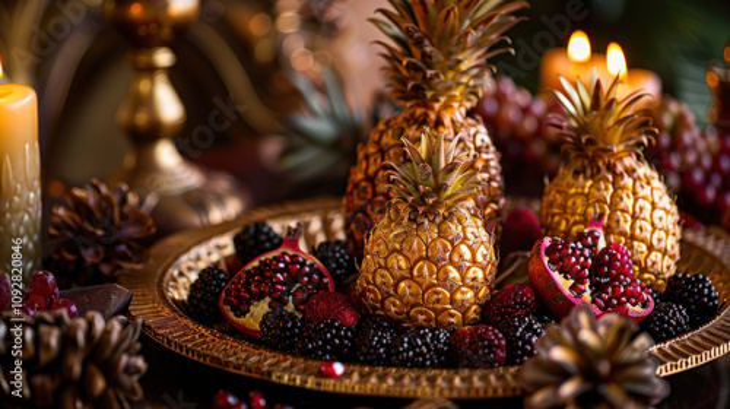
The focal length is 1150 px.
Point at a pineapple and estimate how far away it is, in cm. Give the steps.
Position in the image: (612, 180)
Opposite edges: (564, 79), (656, 288)
Apparent span = √((656 − 564)² + (288 − 79)²) = 228 px
Physical span ≈ 14.3 cm
Distance from the camera = focal length × physical span ÷ apparent span = 1150 × 14.3 ÷ 228 = 72.1 cm
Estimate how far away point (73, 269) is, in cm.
76.7
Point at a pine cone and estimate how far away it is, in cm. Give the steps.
Position in the image: (98, 234)
Opposite edges: (51, 270), (137, 200)
Apparent span = √((137 − 51)² + (270 − 200)²) = 111 px
Physical span ≈ 7.5 cm
Distance from the camera = focal length × physical span ÷ apparent span = 1150 × 7.5 ÷ 111 = 77.7 cm
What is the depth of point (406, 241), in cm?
66.2
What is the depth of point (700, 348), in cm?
62.9
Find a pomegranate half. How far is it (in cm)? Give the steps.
Position in the image: (587, 275)
Opposite edges: (530, 256), (653, 300)
Apparent span = √((653 − 530)² + (300 − 256)²) = 131 px
Physical span ≈ 7.5 cm
Distance from the camera = focal length × physical span ÷ apparent span = 1150 × 7.5 ÷ 131 = 65.8 cm
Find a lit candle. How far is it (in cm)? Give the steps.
Position in the image: (571, 63)
Opposite edges: (540, 73), (603, 54)
Apparent span = √((603 − 540)² + (73 − 54)²) = 66 px
Physical span ≈ 6.0 cm
Distance from the camera = focal length × physical span ÷ apparent span = 1150 × 6.0 ÷ 66 = 104.5 cm
